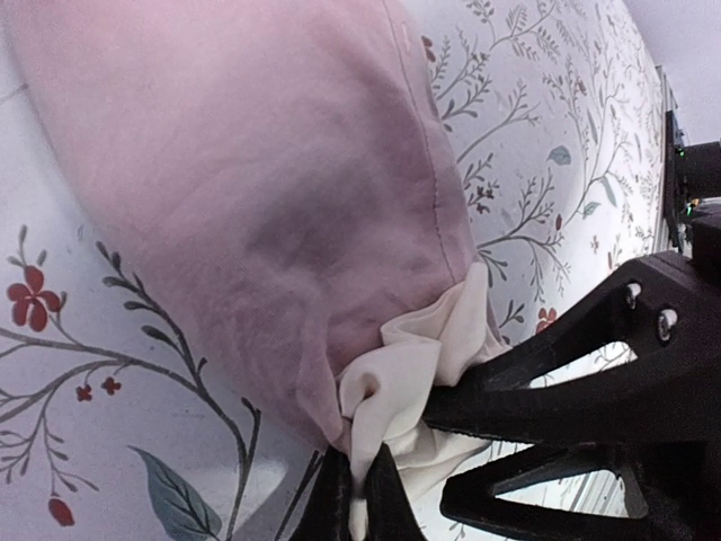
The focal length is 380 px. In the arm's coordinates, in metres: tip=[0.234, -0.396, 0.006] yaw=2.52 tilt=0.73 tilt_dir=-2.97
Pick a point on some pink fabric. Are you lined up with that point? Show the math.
Pink fabric: at (251, 145)
Where the gripper would land if lowered straight down: (347, 451)
Error right in the picture ≈ -0.029 m
Error up in the picture ≈ 0.078 m
Picture right, in the arm's axes = (cos(yaw), sin(yaw)) = (cos(2.52), sin(2.52)) = (-0.813, 0.582)
Picture up, in the arm's axes = (-sin(yaw), cos(yaw)) = (-0.582, -0.813)
Move = error right * picture right + error up * picture up = -0.029 * (-0.813, 0.582) + 0.078 * (-0.582, -0.813) = (-0.022, -0.080) m
Goal = tip + move = (0.234, -0.396) + (-0.022, -0.080) = (0.212, -0.476) m
Distance to move = sqrt((-0.022)^2 + (-0.080)^2) = 0.083 m
Lined up (within 0.02 m)? 0.083 >= 0.02, so no
